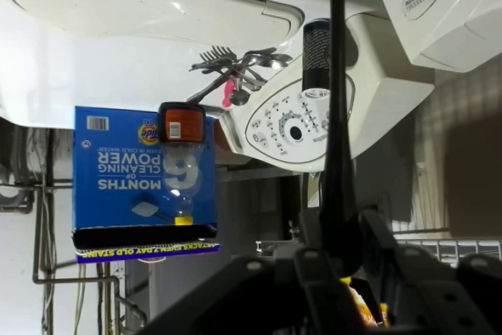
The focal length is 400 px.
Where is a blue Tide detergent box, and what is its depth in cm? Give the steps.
Position in the image: (144, 169)
Edges: (138, 111), (147, 258)
Apparent size = √((147 - 138)² + (258 - 111)²) = 147 px
Physical size ≈ 31.7 cm
Distance from the camera = focal length × physical size / apparent size = 400 × 31.7 / 147 = 86.3 cm
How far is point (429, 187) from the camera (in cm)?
89.5
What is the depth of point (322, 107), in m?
0.635
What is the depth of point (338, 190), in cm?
15.9
